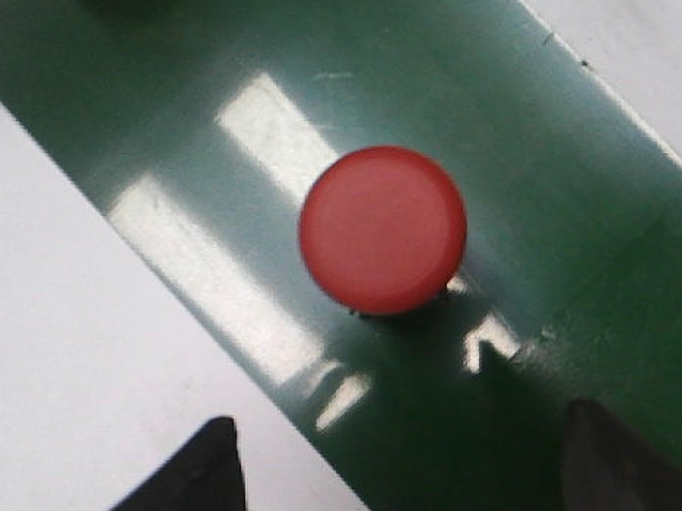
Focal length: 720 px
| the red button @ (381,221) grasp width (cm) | 3.5 |
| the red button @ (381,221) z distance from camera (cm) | 15.0 |
